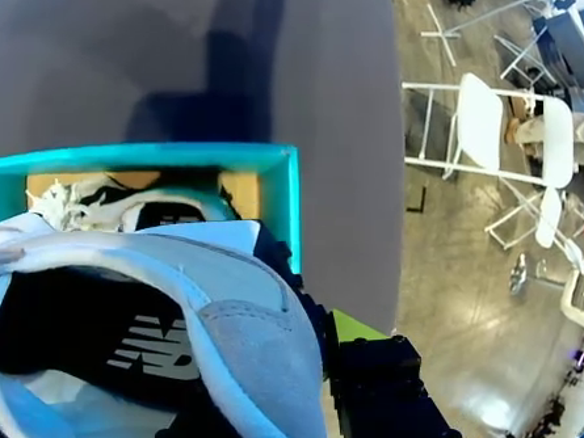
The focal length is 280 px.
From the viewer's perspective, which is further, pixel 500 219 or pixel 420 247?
pixel 500 219

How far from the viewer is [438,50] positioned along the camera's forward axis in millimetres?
1336

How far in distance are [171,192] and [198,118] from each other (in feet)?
0.410

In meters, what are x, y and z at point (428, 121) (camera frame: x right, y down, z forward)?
(0.751, -0.538, 1.334)

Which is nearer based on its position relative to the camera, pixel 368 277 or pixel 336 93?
pixel 336 93

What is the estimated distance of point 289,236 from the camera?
24.0 cm

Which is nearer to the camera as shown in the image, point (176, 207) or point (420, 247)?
point (176, 207)

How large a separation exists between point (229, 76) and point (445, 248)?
1.603m

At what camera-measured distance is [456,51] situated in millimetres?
1381

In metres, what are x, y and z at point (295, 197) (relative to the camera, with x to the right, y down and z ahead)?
(0.003, -0.018, 0.233)

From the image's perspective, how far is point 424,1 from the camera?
4.182ft

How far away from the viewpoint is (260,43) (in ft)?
1.107

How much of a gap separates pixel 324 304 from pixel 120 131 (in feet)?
1.270

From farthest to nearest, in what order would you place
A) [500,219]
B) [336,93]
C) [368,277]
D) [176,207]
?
1. [500,219]
2. [368,277]
3. [336,93]
4. [176,207]

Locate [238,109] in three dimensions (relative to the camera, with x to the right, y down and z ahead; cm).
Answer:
(-7.3, -14.4, 34.3)

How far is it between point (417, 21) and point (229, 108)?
65.50 inches

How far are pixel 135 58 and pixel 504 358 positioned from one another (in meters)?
3.569

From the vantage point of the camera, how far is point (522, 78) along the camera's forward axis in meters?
1.606

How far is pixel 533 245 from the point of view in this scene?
1916 millimetres

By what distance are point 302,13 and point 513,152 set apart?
86.53 inches

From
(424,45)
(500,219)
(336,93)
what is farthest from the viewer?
(500,219)

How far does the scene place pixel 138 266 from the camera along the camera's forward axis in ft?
0.245

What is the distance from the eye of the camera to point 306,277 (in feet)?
1.318
